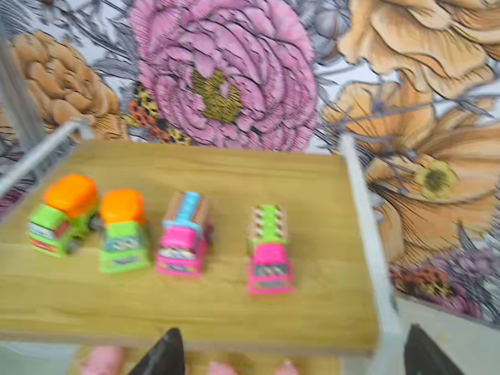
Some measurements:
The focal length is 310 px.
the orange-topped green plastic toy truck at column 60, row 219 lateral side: left
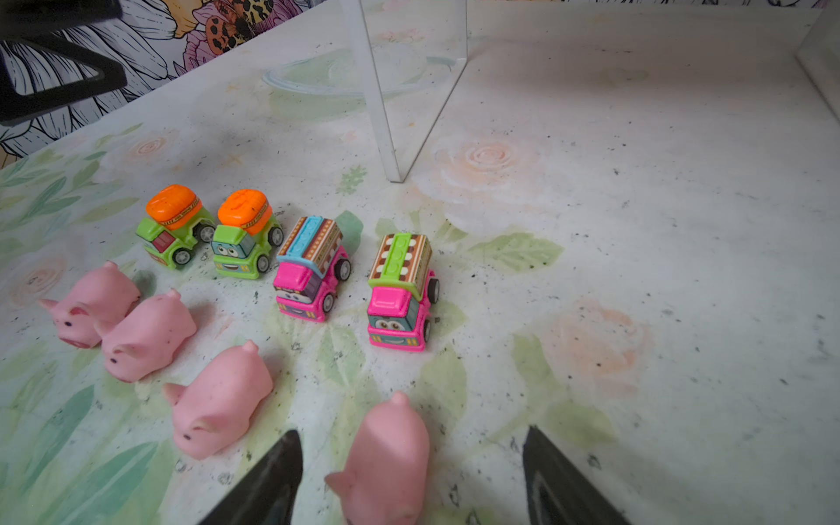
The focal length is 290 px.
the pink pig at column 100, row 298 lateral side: left
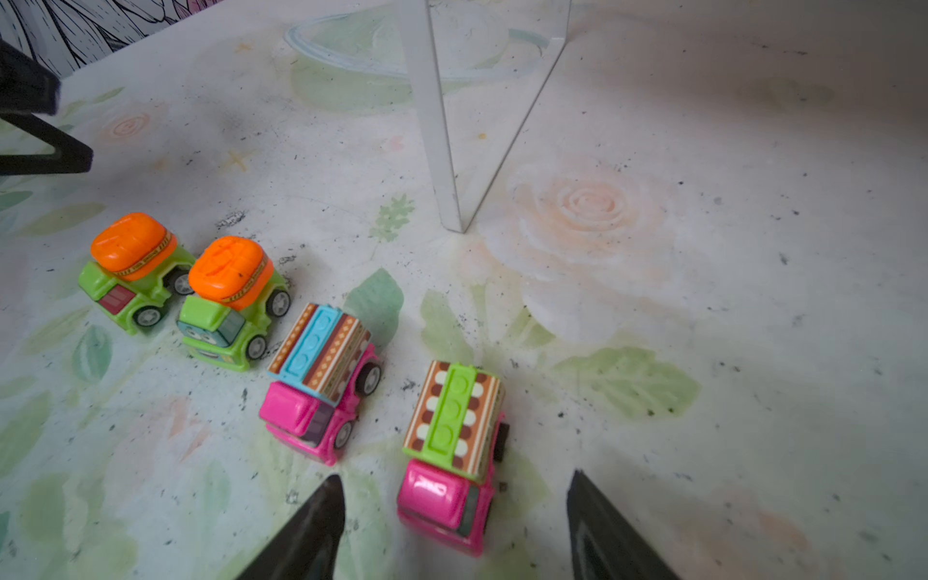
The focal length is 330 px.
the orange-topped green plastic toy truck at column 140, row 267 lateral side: left
